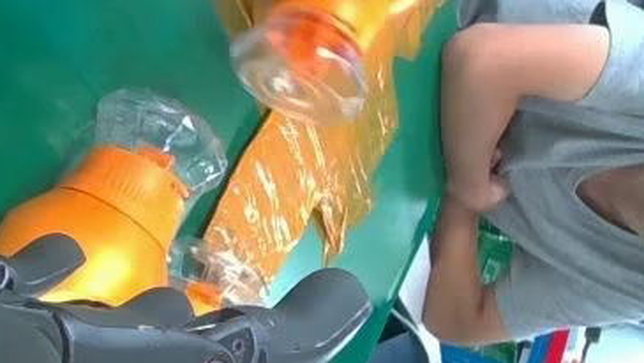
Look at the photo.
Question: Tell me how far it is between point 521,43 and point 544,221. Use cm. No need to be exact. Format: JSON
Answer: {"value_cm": 24}

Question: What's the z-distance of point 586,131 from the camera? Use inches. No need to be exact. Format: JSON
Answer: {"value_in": 34}

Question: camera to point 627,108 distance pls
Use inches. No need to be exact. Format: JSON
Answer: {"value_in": 33}

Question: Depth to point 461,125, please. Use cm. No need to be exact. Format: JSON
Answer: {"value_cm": 87}

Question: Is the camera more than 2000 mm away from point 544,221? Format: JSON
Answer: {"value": false}

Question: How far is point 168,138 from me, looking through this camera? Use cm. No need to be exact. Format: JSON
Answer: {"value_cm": 32}

